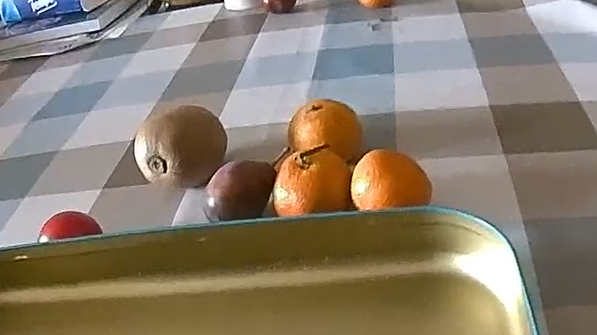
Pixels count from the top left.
- Does the large orange at (385,177) sit sideways between the kiwi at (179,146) and the image's left edge?
- no
- Suppose the kiwi gets bumped leftward in the photo. Does that move it toward the centre?
- no
